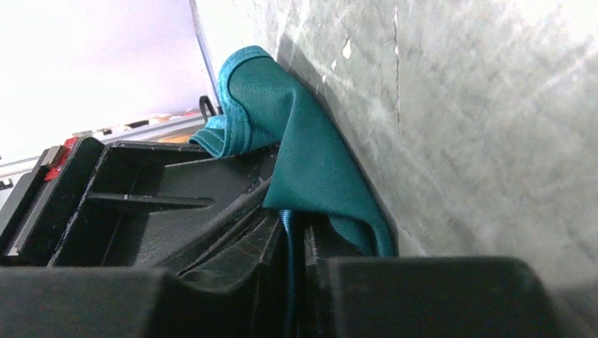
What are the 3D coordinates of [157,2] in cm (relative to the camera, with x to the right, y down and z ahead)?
(-21.2, -25.0, 52.3)

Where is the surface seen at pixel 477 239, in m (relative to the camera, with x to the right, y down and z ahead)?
(0.031, 0.013, 0.060)

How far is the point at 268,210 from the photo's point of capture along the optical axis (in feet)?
0.41

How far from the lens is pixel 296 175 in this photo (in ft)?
0.35

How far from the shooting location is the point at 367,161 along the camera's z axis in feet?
0.31

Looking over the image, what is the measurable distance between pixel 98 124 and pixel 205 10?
43.0cm

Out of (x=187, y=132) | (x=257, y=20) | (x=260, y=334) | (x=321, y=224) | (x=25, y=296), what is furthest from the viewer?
(x=187, y=132)

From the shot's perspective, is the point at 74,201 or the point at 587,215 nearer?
the point at 587,215

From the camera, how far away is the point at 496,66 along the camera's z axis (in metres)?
0.05

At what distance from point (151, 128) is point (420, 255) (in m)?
0.77

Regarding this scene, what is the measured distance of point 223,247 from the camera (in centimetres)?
12.0

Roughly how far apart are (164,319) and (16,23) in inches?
24.27

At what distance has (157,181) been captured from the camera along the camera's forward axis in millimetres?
146

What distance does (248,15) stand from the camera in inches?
7.36

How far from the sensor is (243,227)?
12.2cm

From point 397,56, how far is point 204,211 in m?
0.09

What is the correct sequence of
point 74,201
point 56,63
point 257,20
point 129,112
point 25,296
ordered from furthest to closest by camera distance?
point 129,112
point 56,63
point 257,20
point 74,201
point 25,296

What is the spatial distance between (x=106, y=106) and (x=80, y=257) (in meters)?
0.63

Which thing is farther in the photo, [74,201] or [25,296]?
[74,201]

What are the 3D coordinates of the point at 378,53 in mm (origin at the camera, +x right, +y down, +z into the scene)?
(17, -25, 74)

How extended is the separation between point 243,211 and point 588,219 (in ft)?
0.32

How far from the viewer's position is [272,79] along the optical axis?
121mm

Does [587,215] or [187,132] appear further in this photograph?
[187,132]
